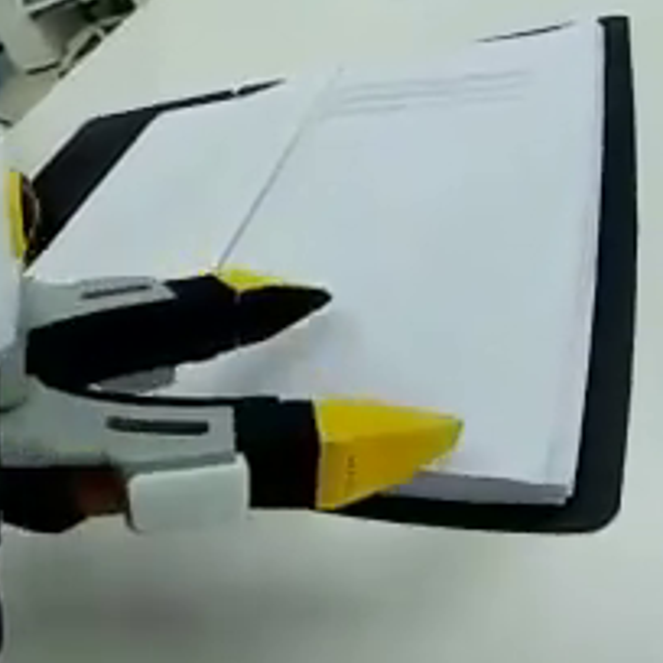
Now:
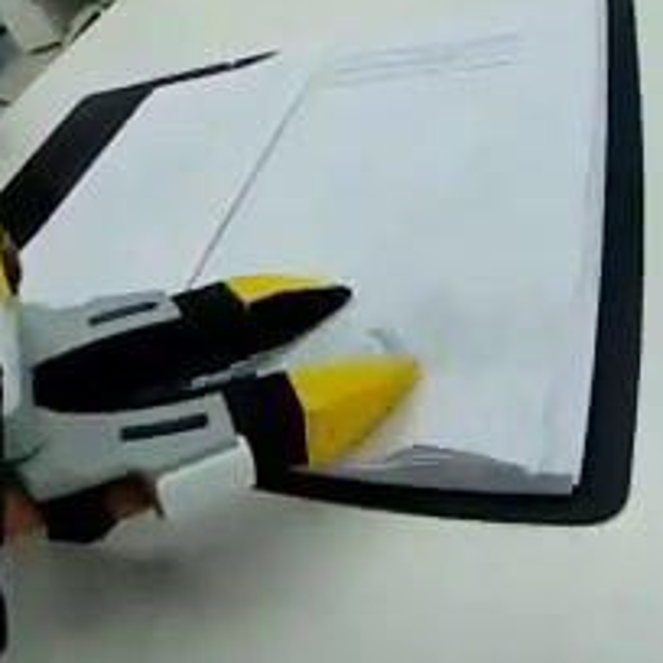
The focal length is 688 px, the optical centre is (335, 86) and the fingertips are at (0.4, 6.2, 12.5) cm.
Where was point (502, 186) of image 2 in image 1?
[500, 214]
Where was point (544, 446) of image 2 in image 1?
[539, 459]
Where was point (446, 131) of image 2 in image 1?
[446, 161]
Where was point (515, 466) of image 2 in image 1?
[510, 479]
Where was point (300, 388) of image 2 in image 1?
[321, 420]
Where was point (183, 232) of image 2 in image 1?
[186, 256]
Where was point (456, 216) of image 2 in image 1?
[455, 242]
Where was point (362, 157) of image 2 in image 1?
[363, 185]
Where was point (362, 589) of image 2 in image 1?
[362, 599]
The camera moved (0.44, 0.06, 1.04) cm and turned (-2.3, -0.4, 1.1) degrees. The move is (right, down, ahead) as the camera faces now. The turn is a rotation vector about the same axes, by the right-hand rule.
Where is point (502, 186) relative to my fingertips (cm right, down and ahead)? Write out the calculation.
Match in image 1: (500, 214)
Lens distortion: small
Without the rotation = (500, 214) rotated by (2.3, 0.4, -1.1) degrees = (506, 183)
Parallax in x = 506 - 502 = 4 px, too small to triangulate
Estimated depth ~ 28.1 cm
Right of the camera ~ 7.0 cm
Down from the camera ~ 4.2 cm
Offset = (right, down, depth) - fingertips = (7.0, 4.2, 28.1) - (0.4, 6.2, 12.5) = (6.6, -2.0, 15.6) cm
Would closing now pinch that exact spot? no
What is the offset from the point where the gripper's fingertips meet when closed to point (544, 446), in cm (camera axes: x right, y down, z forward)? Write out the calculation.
Match in image 1: (539, 459)
Lens distortion: too large to triangulate
Estimated depth ~ 17.6 cm
Right of the camera ~ 6.2 cm
Down from the camera ~ 10.6 cm
Offset = (right, down, depth) - fingertips = (6.2, 10.6, 17.6) - (0.4, 6.2, 12.5) = (5.8, 4.4, 5.1) cm
Would closing now pinch that exact spot? no
